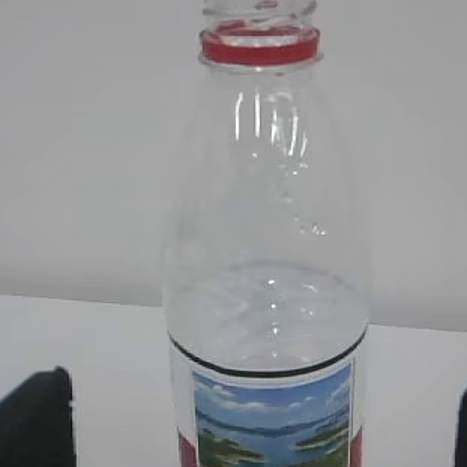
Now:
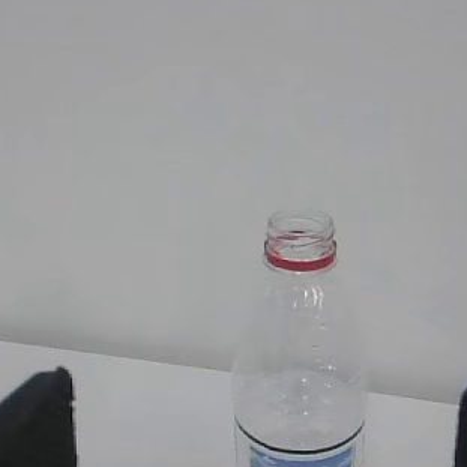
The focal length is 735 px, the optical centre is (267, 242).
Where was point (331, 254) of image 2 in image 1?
[311, 38]
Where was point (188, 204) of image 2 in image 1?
[108, 91]
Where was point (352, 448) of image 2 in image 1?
[350, 366]
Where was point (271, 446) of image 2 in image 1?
[225, 369]
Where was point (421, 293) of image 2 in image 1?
[412, 194]
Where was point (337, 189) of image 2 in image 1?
hidden
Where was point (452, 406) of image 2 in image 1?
[455, 335]
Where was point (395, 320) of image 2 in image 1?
[380, 232]
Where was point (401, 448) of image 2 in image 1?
[397, 388]
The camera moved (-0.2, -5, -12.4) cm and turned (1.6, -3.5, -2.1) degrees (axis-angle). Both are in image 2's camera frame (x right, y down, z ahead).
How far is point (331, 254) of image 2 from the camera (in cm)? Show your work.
Match in image 1: (311, 38)
Lens distortion: small
Without the rotation = (311, 38) rotated by (-1.6, 3.5, 2.1) degrees = (363, 61)
Shift in y = 61 - 254 = -193 px
Pixels from centre = 61 - 242 = -181 px
Depth = (focal length * move down - pixels from centre * move ahead) / shift = (735 * (-5) - (-181) * (-12.4)) / (-193) = (-3675 - 2244.4) / (-193) = -5919.4 / (-193) = 30.7 cm
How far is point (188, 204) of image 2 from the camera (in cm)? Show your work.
Match in image 1: (108, 91)
Lens distortion: small
Without the rotation = (108, 91) rotated by (-1.6, 3.5, 2.1) degrees = (160, 109)
Shift in y = 109 - 204 = -95 px
Pixels from centre = 109 - 242 = -133 px
Depth = (focal length * move down - pixels from centre * move ahead) / shift = (735 * (-5) - (-133) * (-12.4)) / (-95) = (-3675 - 1649.2) / (-95) = -5324.2 / (-95) = 56.0 cm
